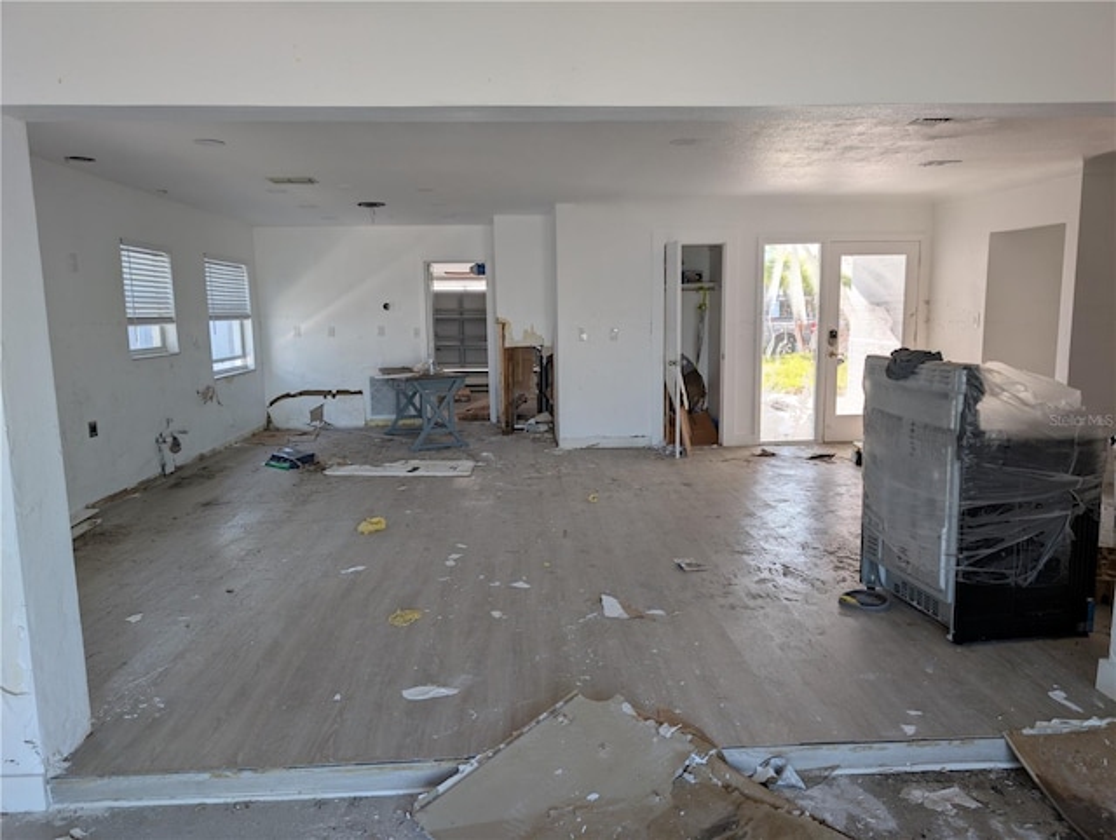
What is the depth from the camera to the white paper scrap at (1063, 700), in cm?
256.4
